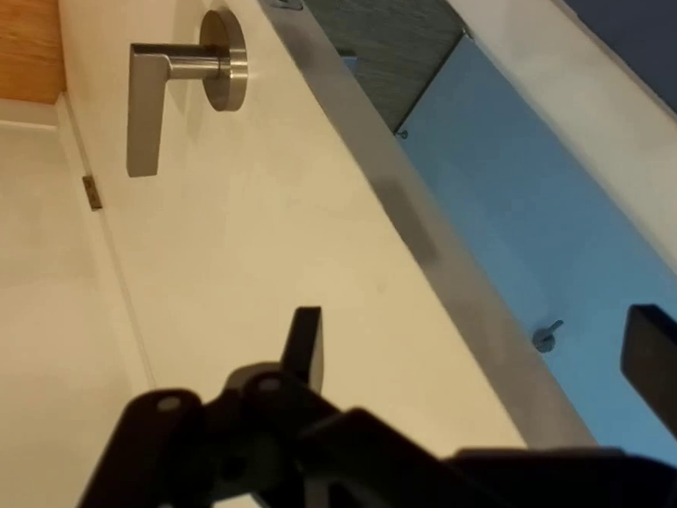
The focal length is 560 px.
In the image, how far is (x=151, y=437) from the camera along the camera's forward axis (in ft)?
0.325

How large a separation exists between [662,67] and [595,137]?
54 mm

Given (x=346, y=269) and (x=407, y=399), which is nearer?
(x=407, y=399)

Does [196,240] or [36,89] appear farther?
[36,89]

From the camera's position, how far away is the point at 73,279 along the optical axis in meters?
1.150

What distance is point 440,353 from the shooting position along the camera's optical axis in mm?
247

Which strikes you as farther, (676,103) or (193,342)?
(193,342)

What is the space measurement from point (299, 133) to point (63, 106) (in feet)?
4.190

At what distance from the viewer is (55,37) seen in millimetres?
1315

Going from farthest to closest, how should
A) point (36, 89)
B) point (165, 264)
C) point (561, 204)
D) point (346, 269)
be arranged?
1. point (561, 204)
2. point (36, 89)
3. point (165, 264)
4. point (346, 269)

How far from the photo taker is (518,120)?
1.658 meters

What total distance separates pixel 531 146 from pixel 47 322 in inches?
51.45

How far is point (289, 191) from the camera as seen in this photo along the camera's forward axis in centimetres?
36.3

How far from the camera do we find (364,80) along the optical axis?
1.912m

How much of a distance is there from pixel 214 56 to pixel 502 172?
4.761 ft

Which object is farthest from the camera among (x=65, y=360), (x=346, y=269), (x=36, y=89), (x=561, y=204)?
(x=561, y=204)

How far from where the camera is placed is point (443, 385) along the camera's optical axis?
24.9cm

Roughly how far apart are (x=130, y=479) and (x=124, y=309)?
42.57 inches

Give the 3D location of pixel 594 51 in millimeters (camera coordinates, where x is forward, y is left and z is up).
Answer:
(352, -164, 130)

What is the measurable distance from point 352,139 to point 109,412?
88.9 centimetres

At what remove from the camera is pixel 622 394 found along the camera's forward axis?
1.373 m

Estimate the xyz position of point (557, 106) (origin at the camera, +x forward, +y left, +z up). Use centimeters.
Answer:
(37.8, -15.0, 10.1)

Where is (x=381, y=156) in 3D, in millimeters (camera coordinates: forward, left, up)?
(296, -23, 52)
